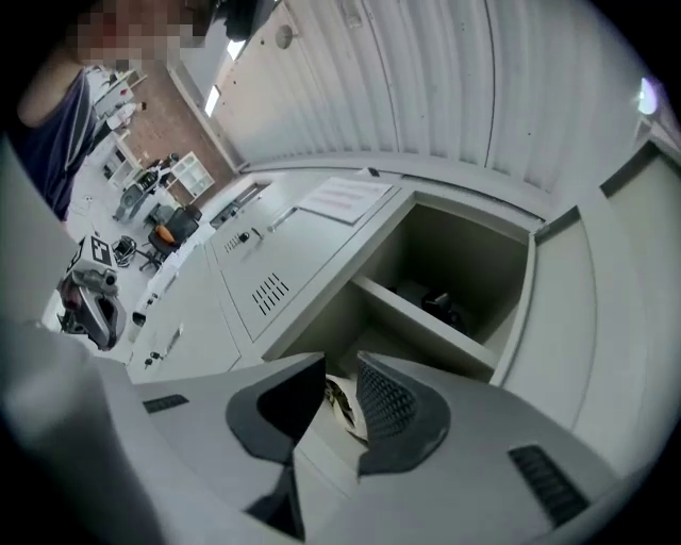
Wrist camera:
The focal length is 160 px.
Pixel x=212, y=172 has a depth from the camera of 11 ft.
The distance from pixel x=312, y=148 to pixel x=222, y=248 is 7 ft.
Between pixel x=222, y=248 and pixel x=334, y=132, the one lying at greater depth is pixel x=334, y=132.
